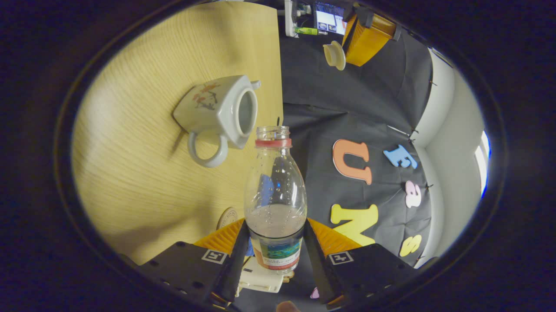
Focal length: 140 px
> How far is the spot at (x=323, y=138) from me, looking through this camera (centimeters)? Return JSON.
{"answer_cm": 72.5}
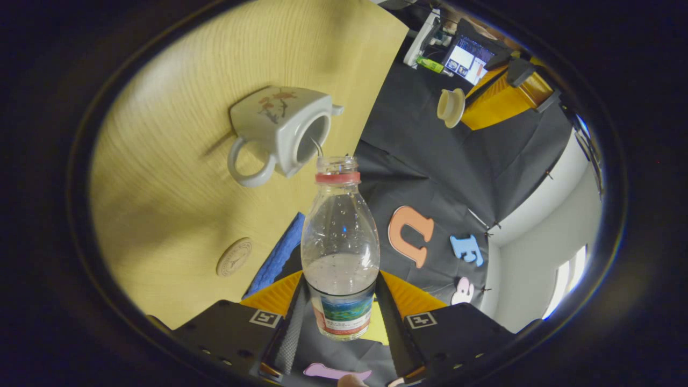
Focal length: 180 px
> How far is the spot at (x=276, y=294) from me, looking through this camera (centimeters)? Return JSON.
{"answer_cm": 9.8}
